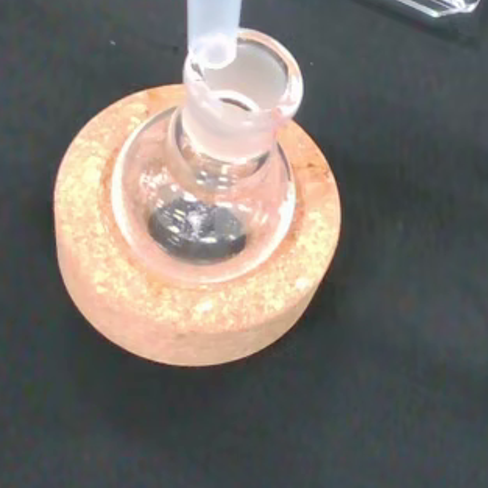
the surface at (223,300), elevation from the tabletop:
1.1 in.
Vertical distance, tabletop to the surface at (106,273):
1.1 in.
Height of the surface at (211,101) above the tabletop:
3.4 in.
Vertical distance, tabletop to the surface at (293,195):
1.4 in.
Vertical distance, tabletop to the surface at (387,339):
0.0 in.
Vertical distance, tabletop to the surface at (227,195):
1.9 in.
